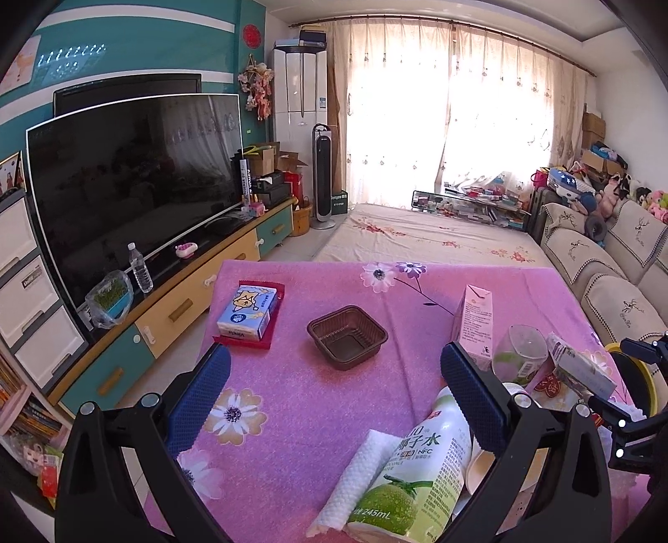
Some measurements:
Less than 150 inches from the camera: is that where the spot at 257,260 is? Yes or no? Yes.
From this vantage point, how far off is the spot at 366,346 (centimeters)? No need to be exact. Approximately 28 centimeters.
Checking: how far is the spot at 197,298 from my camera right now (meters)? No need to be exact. Approximately 1.19 meters.
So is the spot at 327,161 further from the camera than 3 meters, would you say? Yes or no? No.
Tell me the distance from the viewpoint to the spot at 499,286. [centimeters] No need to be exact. Approximately 36 centimeters.
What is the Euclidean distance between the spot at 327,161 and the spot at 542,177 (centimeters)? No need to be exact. Approximately 221 centimeters.
